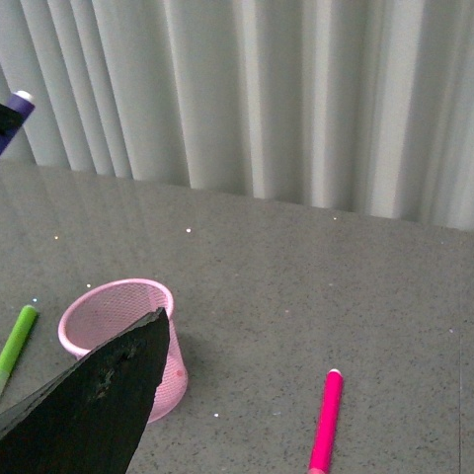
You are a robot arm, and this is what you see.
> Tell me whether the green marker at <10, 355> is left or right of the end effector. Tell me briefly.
Left, that's it.
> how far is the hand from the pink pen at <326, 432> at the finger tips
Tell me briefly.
Estimated at 26.9 centimeters.
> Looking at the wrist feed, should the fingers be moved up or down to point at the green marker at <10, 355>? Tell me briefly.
Down, toward the green marker at <10, 355>.
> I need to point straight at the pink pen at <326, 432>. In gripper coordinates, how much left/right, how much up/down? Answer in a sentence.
You'd move 1.7 centimeters right and 23.5 centimeters down.
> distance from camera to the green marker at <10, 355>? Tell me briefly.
Roughly 40.4 centimeters from the viewpoint.
